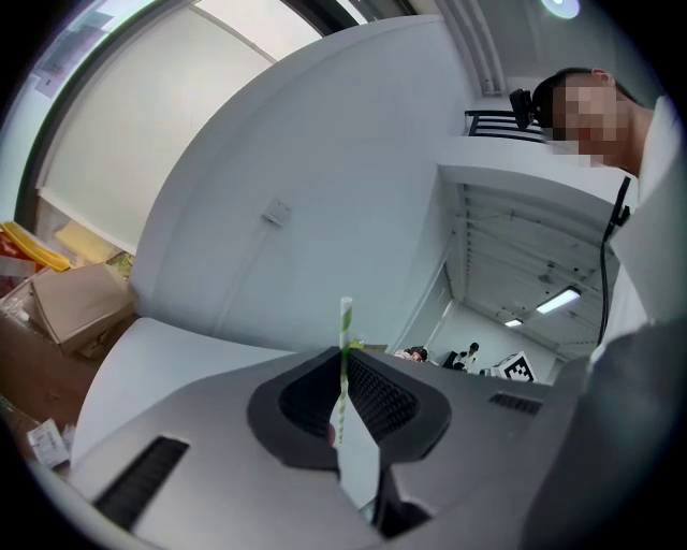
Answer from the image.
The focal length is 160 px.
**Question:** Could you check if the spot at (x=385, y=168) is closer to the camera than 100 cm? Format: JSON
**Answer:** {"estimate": true}

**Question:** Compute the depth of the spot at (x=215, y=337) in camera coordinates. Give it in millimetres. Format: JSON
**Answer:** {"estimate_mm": 523}

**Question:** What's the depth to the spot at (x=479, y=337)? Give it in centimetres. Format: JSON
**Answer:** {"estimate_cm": 425.8}

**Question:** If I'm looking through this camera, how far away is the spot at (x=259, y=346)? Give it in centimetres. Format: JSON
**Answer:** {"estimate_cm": 67.1}

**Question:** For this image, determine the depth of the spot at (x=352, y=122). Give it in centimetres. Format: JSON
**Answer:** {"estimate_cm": 54.5}

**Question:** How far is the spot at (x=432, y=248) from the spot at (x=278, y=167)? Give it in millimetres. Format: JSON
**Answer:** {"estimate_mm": 1580}

